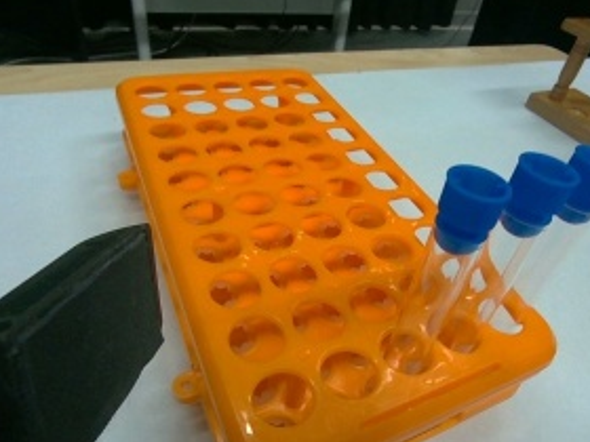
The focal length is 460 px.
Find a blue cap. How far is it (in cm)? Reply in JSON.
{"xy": [475, 198], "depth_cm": 10.8}
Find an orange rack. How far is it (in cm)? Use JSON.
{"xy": [291, 213], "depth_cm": 20.1}
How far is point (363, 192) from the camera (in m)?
0.221
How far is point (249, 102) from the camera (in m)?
0.276
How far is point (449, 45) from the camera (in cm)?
244.8
